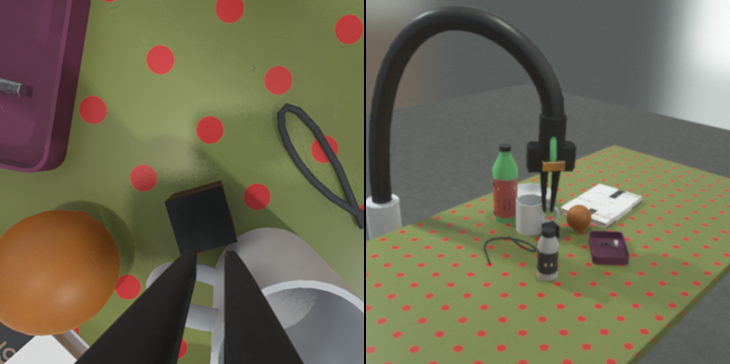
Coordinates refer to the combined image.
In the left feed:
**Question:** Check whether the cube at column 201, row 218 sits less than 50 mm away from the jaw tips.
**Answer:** yes

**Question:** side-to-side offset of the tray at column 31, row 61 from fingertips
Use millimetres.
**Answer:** Roughly 114 mm to the left.

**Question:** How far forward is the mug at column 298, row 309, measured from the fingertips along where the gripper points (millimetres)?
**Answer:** Roughly 63 mm.

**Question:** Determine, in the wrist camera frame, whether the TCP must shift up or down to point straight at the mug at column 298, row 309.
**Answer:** It has to go down to point at the mug at column 298, row 309.

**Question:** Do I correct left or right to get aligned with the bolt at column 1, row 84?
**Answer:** Should be left.

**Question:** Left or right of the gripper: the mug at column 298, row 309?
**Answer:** Pretty sure it's right.

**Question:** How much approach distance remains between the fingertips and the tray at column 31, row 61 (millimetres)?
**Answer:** Still 55 mm.

